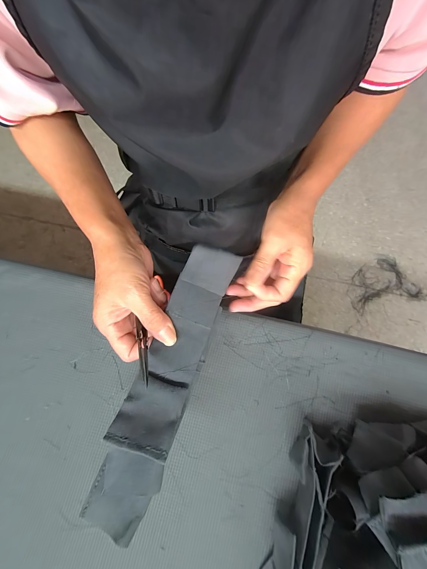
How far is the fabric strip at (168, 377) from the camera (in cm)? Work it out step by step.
Edge pixels: (209, 247), (106, 533)
Physical span ≈ 24.1 cm
Span in pixels = √((209 − 106)² + (533 − 247)²) = 304 px
Focal length ≈ 240 px
Depth = focal length × physical span ÷ span in pixels = 240 × 24.1 ÷ 304 = 19.0 cm
